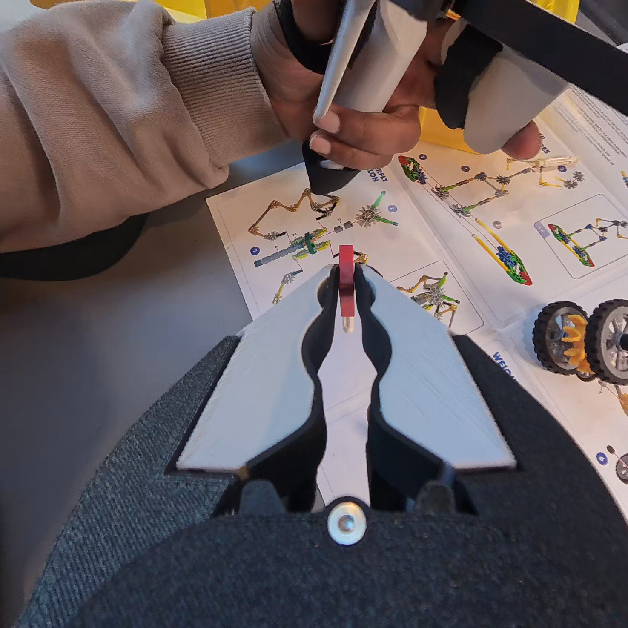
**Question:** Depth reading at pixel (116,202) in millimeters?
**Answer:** The z-distance from the camera to pixel (116,202) is 226 mm.

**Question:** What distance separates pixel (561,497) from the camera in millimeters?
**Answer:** Pixel (561,497) sits 55 mm from the camera.

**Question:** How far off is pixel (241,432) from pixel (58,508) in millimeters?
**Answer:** From pixel (58,508) to pixel (241,432) it is 204 mm.

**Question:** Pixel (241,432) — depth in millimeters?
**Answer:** Pixel (241,432) appears at a camera distance of 72 mm.

